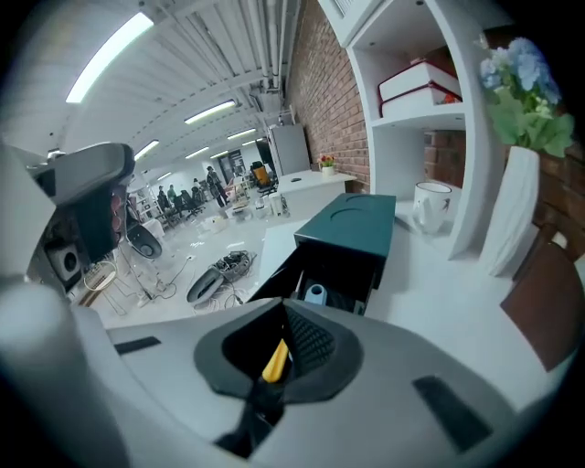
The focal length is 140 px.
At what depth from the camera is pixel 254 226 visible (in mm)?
2469

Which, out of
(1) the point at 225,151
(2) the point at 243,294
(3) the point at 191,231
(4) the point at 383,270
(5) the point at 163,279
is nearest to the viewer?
(4) the point at 383,270

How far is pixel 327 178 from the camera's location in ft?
3.49

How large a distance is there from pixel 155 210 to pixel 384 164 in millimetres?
5297

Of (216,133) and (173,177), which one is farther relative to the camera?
(173,177)

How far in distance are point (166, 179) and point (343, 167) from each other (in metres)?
4.96

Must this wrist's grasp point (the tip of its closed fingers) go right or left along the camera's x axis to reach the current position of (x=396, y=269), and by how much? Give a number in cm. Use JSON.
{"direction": "right", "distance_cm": 19.8}

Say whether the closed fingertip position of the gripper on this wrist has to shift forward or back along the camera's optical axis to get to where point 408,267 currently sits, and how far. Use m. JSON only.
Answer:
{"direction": "forward", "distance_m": 0.078}

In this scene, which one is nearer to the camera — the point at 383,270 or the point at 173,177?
the point at 383,270

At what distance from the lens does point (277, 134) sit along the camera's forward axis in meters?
1.91

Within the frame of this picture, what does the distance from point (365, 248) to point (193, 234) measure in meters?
3.44

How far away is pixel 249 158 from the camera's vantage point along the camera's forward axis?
3.60 metres

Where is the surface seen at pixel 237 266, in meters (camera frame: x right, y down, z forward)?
(-0.477, 0.347, 1.365)

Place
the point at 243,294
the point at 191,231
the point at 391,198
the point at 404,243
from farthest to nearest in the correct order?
1. the point at 191,231
2. the point at 243,294
3. the point at 391,198
4. the point at 404,243

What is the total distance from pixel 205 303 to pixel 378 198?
1.52 metres

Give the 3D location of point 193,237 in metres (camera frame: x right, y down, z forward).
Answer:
(-1.948, 0.093, 2.682)

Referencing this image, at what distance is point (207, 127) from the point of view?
292.1 cm

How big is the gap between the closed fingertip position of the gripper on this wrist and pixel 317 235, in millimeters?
137

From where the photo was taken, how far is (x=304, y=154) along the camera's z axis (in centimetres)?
206.0

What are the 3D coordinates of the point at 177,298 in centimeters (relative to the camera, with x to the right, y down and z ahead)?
(-121.1, 75.4, 126.7)

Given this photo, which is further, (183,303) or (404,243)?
(183,303)

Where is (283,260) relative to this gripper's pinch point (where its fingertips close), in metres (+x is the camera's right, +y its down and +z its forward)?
(0.008, 0.006, 0.188)

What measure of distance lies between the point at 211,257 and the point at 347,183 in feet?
6.44

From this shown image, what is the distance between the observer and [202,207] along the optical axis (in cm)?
377.3

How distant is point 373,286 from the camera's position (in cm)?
17.4

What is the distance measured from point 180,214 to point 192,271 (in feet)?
10.05

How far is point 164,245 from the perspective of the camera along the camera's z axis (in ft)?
8.79
